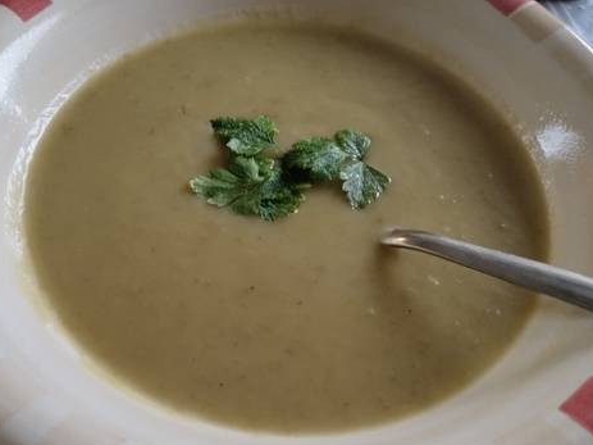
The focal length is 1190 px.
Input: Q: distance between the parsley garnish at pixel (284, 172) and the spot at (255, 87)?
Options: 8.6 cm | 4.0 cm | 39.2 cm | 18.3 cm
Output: 4.0 cm
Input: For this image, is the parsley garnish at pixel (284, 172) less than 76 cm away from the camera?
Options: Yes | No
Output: Yes
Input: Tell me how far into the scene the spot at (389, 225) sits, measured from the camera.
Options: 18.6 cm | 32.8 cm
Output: 32.8 cm
